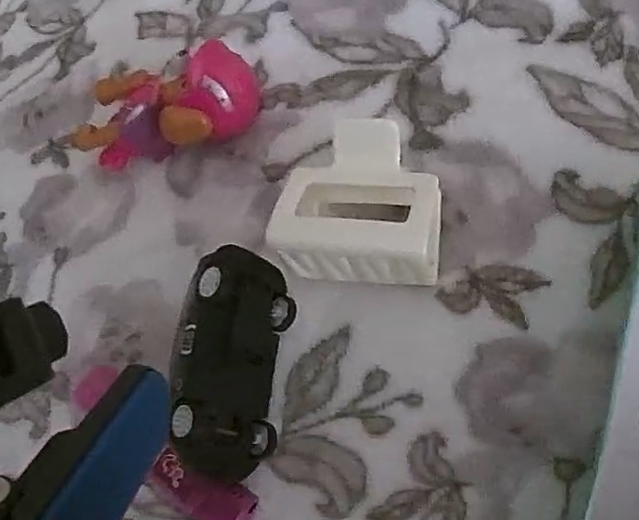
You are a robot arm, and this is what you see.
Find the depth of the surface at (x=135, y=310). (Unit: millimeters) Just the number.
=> 216
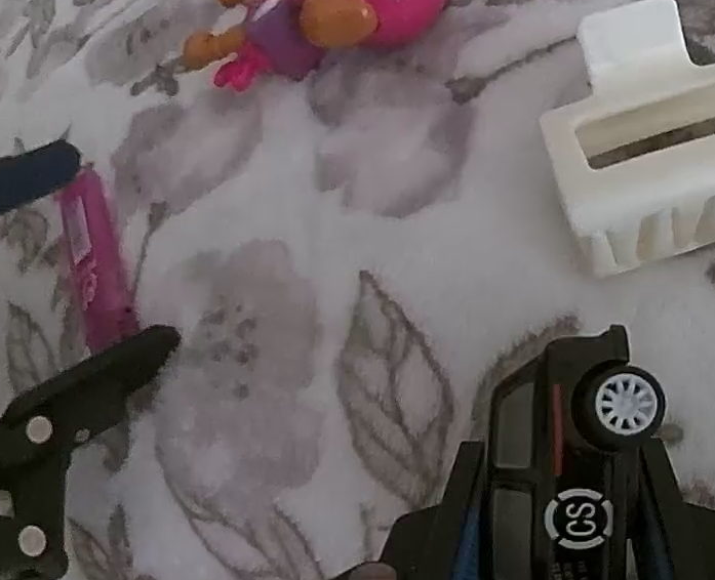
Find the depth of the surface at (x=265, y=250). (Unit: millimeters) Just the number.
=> 171
